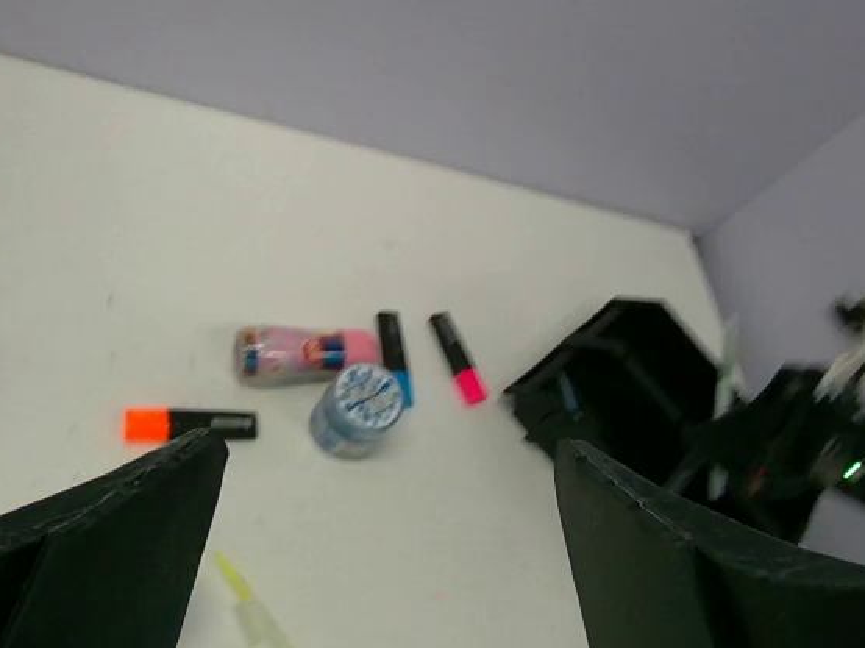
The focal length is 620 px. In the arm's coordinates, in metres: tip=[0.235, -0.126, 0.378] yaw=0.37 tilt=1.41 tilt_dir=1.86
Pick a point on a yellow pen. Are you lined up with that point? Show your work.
Yellow pen: pixel (259, 625)
Where the gripper would land if lowered vertically: (191, 627)
Offset right in the image ~ 0.049 m
Offset up in the image ~ 0.005 m
Image right, in the arm's axes = (cos(yaw), sin(yaw)) = (cos(0.37), sin(0.37)) = (0.932, 0.362)
Image up, in the arm's axes = (-sin(yaw), cos(yaw)) = (-0.362, 0.932)
Move = offset right * image right + offset up * image up = 0.049 * (0.932, 0.362) + 0.005 * (-0.362, 0.932) = (0.044, 0.022) m
Target = tip + move = (0.235, -0.126) + (0.044, 0.022) = (0.279, -0.104) m
Length of the move = sqrt(0.044**2 + 0.022**2) = 0.049 m
Lined up (within 0.02 m)? 0.049 >= 0.02, so no
